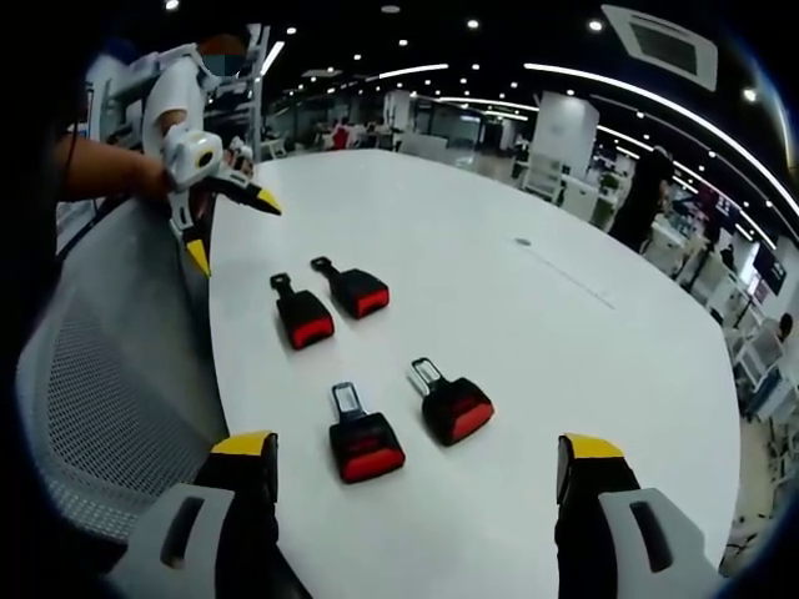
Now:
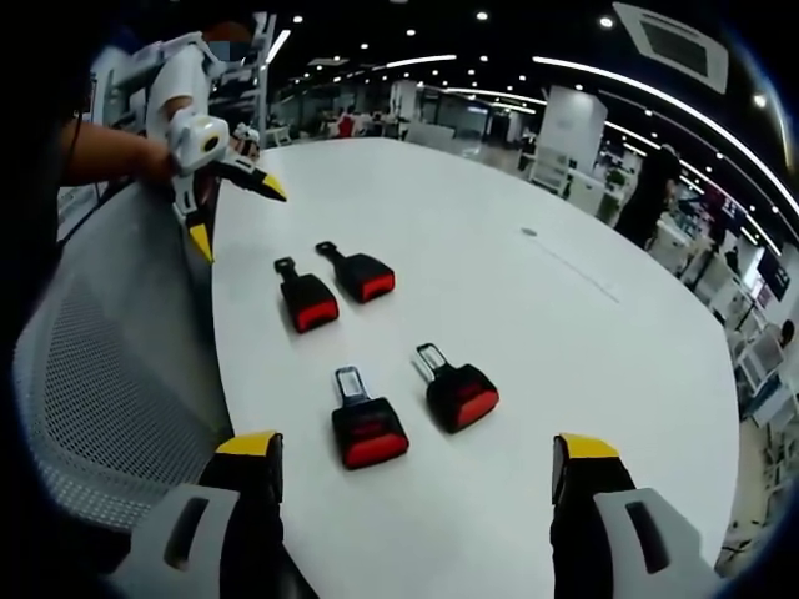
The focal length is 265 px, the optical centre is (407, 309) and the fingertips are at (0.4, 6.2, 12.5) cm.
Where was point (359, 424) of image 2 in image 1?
[356, 440]
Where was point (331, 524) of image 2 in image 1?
[330, 536]
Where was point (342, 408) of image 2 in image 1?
[339, 424]
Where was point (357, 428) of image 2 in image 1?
[353, 444]
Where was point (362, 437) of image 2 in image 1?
[359, 452]
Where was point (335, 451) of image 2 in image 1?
[332, 465]
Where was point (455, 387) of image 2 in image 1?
[449, 401]
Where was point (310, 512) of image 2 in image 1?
[308, 524]
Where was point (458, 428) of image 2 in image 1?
[453, 441]
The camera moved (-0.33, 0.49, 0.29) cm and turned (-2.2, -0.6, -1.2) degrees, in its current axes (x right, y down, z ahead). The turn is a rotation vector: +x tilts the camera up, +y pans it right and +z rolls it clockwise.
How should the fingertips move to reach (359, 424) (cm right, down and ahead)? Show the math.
Match in image 1: (356, 440)
Lens distortion: small
With the camera's turn undone = (356, 440) rotated by (2.2, 0.6, 1.2) degrees = (357, 426)
Parallax in x = 357 - 359 = -2 px, too small to triangulate
Depth by eye ~ 18.4 cm
Right of the camera ~ -3.5 cm
Down from the camera ~ 8.6 cm
Offset = (right, down, depth) - fingertips = (-3.5, 8.6, 18.4) - (0.4, 6.2, 12.5) = (-3.9, 2.4, 5.9) cm
Between the fingers? no
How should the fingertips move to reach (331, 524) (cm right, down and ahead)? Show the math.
Match in image 1: (330, 536)
Lens distortion: too large to triangulate
Depth by eye ~ 14.0 cm
Right of the camera ~ -5.5 cm
Down from the camera ~ 15.7 cm
Offset = (right, down, depth) - fingertips = (-5.5, 15.7, 14.0) - (0.4, 6.2, 12.5) = (-5.9, 9.5, 1.5) cm
Between the fingers? no
